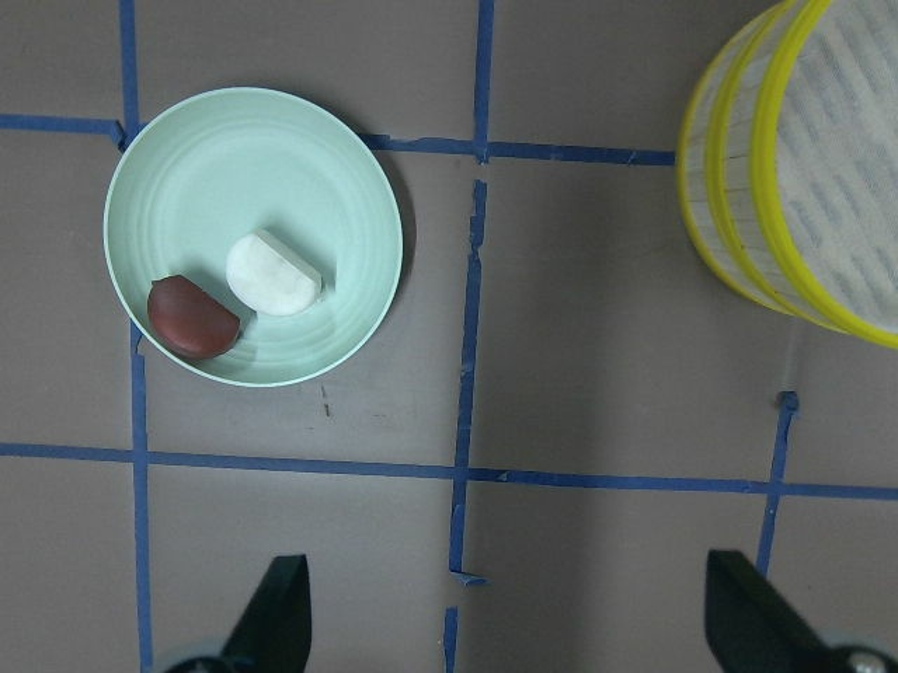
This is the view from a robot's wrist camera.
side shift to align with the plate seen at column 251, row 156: 0.153 m left
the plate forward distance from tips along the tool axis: 0.304 m
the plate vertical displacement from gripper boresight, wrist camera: 0.149 m up
